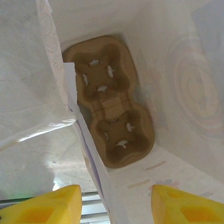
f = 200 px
If the hand keeps moving straight where it points, how far until the fingertips are level with the brown cup carrier at (110, 100)? Answer in metres. Tell me briefly.
Estimated 0.238 metres.

how far is the brown cup carrier at (110, 100) off the gripper centerline, left or right? Answer in metres. Tell me briefly.
About 0.008 metres left, I think.

